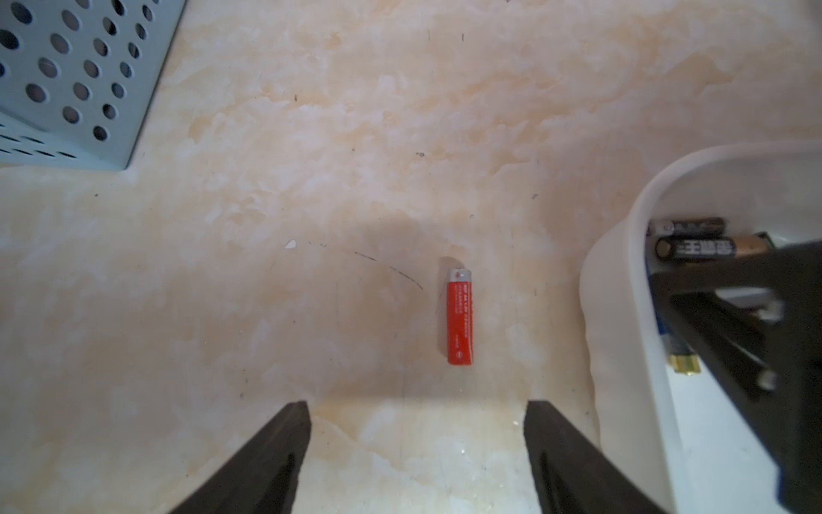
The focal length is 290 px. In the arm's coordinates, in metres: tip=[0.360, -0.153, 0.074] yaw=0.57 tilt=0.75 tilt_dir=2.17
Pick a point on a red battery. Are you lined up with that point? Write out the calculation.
Red battery: pixel (460, 302)
Where the gripper would land, going straight down: (417, 387)
Error right in the picture ≈ 0.023 m
Error up in the picture ≈ 0.042 m
Picture right, in the arm's axes = (cos(yaw), sin(yaw)) = (cos(0.57), sin(0.57)) = (0.842, 0.540)
Picture up, in the arm's axes = (-sin(yaw), cos(yaw)) = (-0.540, 0.842)
Move = error right × picture right + error up × picture up = 0.023 × (0.842, 0.540) + 0.042 × (-0.540, 0.842) = (-0.003, 0.048) m
Goal = tip + move = (0.360, -0.153) + (-0.003, 0.048) = (0.357, -0.105) m
Distance to move = √((-0.003)² + 0.048²) = 0.048 m
Lined up (within 0.02 m)? 0.048 ≥ 0.02, so no
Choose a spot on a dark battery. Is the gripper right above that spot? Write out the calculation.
Dark battery: pixel (706, 227)
Where the gripper would land, going straight down: (417, 387)
Error right in the picture ≈ 0.161 m
Error up in the picture ≈ 0.079 m
Picture right, in the arm's axes = (cos(yaw), sin(yaw)) = (cos(0.57), sin(0.57)) = (0.842, 0.540)
Picture up, in the arm's axes = (-sin(yaw), cos(yaw)) = (-0.540, 0.842)
Move = error right × picture right + error up × picture up = 0.161 × (0.842, 0.540) + 0.079 × (-0.540, 0.842) = (0.093, 0.153) m
Goal = tip + move = (0.360, -0.153) + (0.093, 0.153) = (0.453, 0.000) m
Distance to move = √(0.093² + 0.153²) = 0.179 m
Lined up (within 0.02 m)? 0.179 ≥ 0.02, so no
